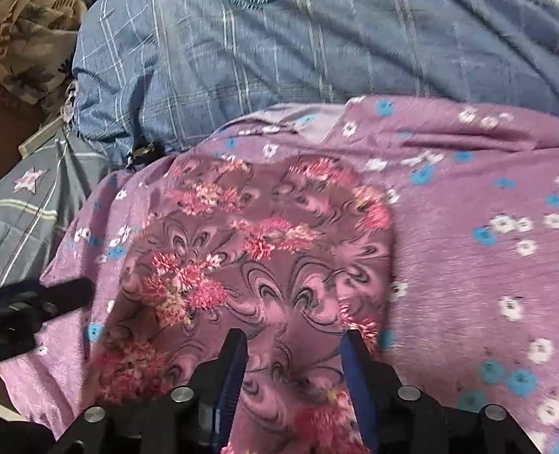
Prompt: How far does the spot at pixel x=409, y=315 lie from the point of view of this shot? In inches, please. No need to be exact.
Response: approx. 7 in

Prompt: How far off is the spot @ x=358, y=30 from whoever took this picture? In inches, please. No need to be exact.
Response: approx. 15 in

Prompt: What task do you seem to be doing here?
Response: Handling or folding a piece of fabric

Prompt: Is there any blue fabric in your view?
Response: Yes, there is blue fabric at the top of the view.

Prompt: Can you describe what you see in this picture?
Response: Black gripper fingers are in front of a dark pink floral cloth lying on a purple flowered sheet, with bunched blue fabric with stitched lines behind it.

